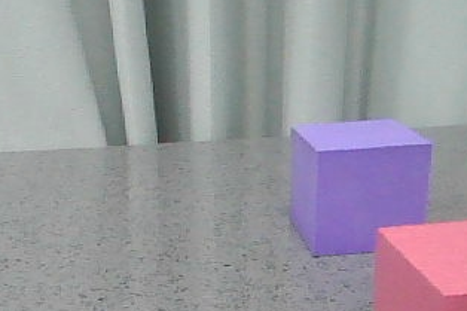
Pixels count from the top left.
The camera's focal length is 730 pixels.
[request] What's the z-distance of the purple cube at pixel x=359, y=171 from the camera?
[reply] 38.0 centimeters
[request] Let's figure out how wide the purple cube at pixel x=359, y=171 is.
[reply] 7.7 centimeters
